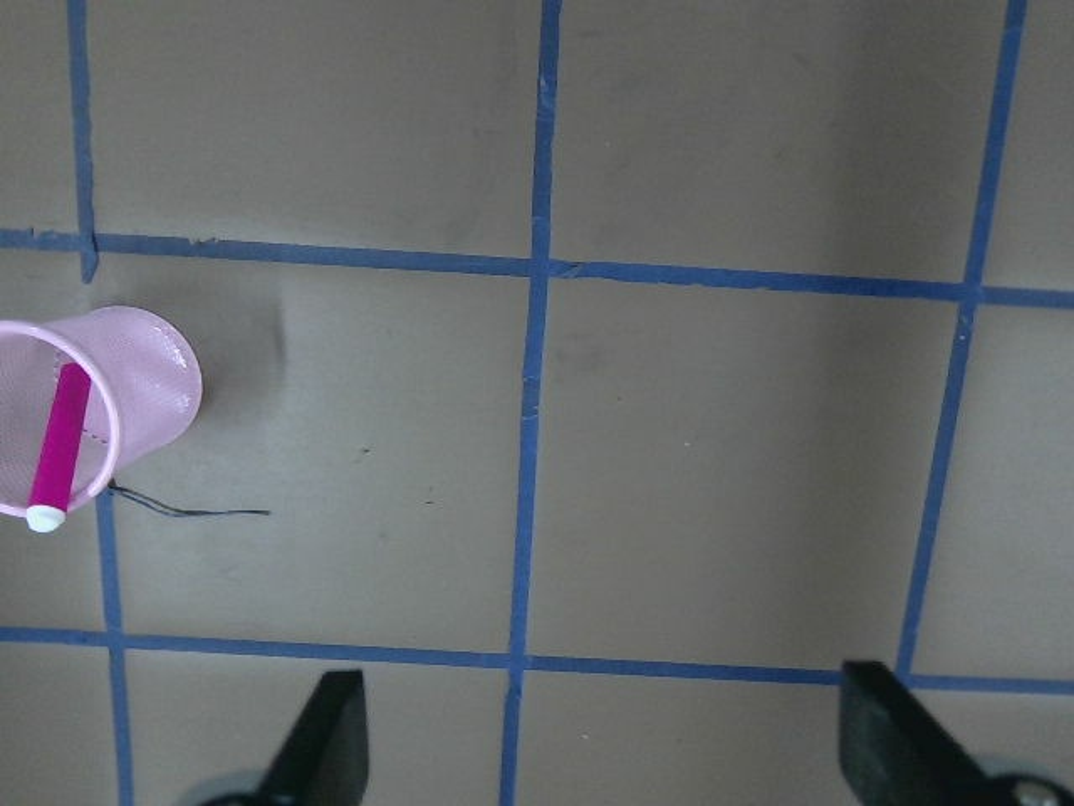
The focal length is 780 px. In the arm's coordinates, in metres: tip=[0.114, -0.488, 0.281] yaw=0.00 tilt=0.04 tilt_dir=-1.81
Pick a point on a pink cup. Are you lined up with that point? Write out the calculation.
Pink cup: pixel (143, 370)
Where the gripper would land: (567, 426)
Error right in the image ≈ -0.209 m
Error up in the image ≈ 0.044 m
Image right, in the arm's axes = (cos(yaw), sin(yaw)) = (cos(0.00), sin(0.00)) = (1.000, 0.000)
Image up, in the arm's axes = (-sin(yaw), cos(yaw)) = (0.000, 1.000)
Move = error right · image right + error up · image up = -0.209 · (1.000, 0.000) + 0.044 · (0.000, 1.000) = (-0.209, 0.044) m
Goal = tip + move = (0.114, -0.488) + (-0.209, 0.044) = (-0.095, -0.444) m
Length of the move = √((-0.209)² + 0.044²) = 0.214 m
Lined up (within 0.02 m)? 0.214 ≥ 0.02, so no
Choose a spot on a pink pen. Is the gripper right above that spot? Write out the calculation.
Pink pen: pixel (51, 496)
Where the gripper would land: (567, 426)
Error right in the image ≈ -0.231 m
Error up in the image ≈ -0.006 m
Image right, in the arm's axes = (cos(yaw), sin(yaw)) = (cos(0.00), sin(0.00)) = (1.000, 0.000)
Image up, in the arm's axes = (-sin(yaw), cos(yaw)) = (0.000, 1.000)
Move = error right · image right + error up · image up = -0.231 · (1.000, 0.000) + (-0.006) · (0.000, 1.000) = (-0.231, -0.006) m
Goal = tip + move = (0.114, -0.488) + (-0.231, -0.006) = (-0.117, -0.494) m
Length of the move = √((-0.231)² + (-0.006)²) = 0.231 m
Lined up (within 0.02 m)? 0.231 ≥ 0.02, so no
